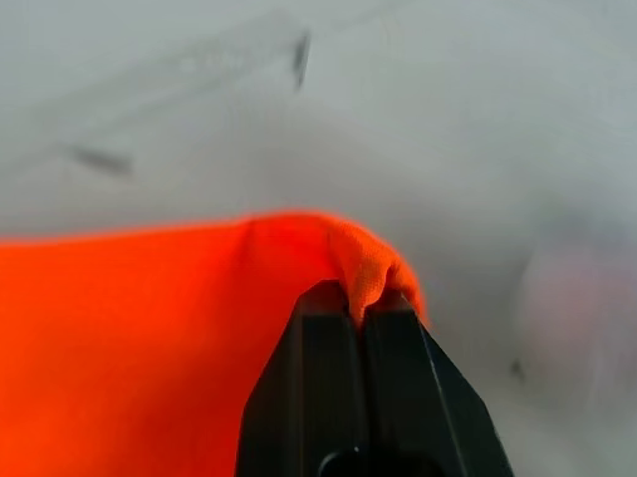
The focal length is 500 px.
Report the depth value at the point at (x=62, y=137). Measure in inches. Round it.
Approx. 8 inches.

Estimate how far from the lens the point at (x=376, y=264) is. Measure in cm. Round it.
Approx. 9 centimetres.

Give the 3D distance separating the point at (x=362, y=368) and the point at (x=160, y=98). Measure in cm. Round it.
Approx. 21 centimetres.

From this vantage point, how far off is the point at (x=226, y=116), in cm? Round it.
Approx. 25 centimetres.

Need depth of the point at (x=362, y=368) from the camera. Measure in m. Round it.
Approx. 0.07 metres.

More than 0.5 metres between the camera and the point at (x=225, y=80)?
Nope.

